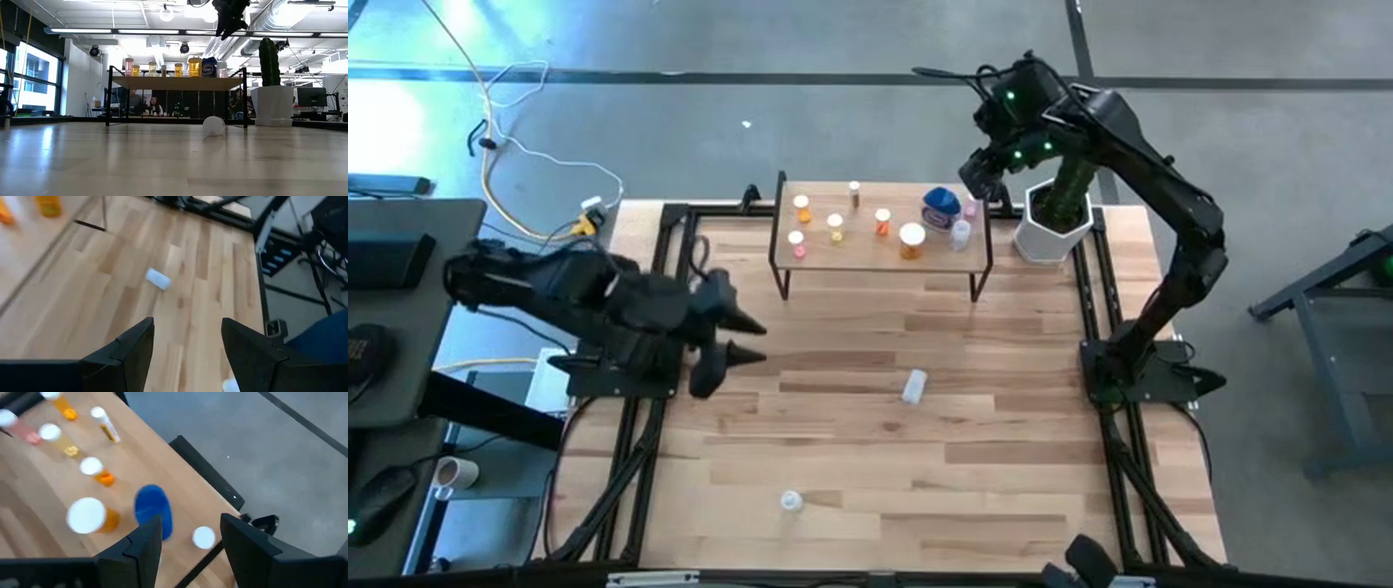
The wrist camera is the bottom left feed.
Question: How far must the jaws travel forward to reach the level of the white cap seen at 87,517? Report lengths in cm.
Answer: Roughly 9.3cm

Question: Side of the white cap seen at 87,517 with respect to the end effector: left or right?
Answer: Left

